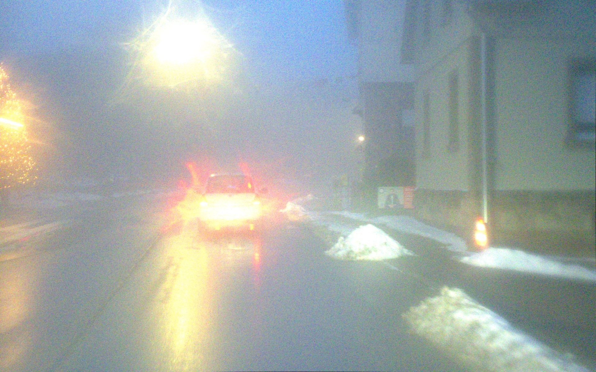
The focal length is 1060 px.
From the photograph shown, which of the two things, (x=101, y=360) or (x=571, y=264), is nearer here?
(x=101, y=360)

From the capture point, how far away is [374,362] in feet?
27.5

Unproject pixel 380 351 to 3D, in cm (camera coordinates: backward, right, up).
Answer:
(-876, 70, -139)

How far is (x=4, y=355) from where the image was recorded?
866 centimetres

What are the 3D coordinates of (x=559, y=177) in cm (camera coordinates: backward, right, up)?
(-1943, 481, 8)

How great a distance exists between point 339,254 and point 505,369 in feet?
35.2

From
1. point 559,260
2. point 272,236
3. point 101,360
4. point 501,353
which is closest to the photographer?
point 501,353

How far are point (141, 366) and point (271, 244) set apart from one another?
1685 centimetres

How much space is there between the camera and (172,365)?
820 cm

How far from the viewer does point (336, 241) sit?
21184mm

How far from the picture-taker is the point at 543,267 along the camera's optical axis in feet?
55.5

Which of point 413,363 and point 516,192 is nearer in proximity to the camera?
point 413,363

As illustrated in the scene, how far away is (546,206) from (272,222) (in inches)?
297

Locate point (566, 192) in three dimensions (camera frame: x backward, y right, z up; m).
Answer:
(-19.33, 4.93, -0.17)

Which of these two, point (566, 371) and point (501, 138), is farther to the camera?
point (501, 138)

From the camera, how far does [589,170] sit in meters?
19.4

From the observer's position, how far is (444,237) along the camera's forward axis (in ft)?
68.1

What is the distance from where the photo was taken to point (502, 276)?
48.6 feet

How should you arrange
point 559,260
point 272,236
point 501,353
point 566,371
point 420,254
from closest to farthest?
point 566,371
point 501,353
point 420,254
point 559,260
point 272,236

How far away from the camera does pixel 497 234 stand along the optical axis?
17.4 meters

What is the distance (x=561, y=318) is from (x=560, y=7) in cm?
990

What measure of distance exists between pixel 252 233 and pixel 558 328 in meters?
15.6

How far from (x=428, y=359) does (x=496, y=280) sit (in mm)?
6032
